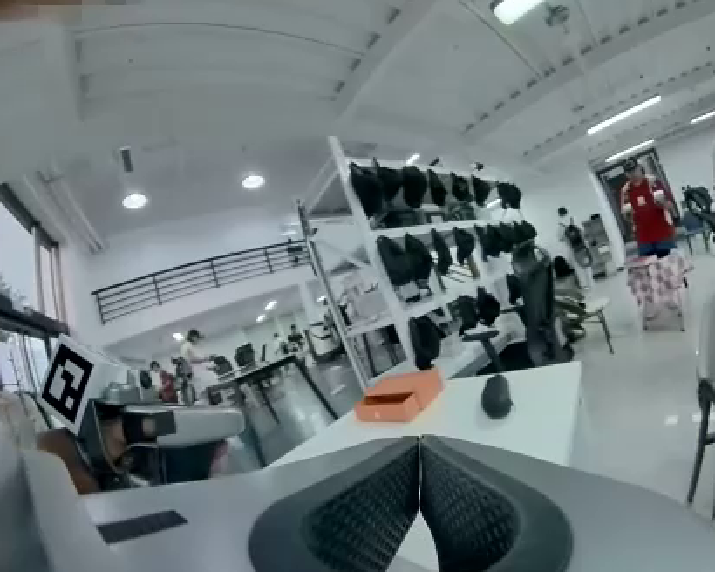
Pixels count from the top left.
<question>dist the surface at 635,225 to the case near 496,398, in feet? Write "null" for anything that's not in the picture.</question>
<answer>~9 ft</answer>
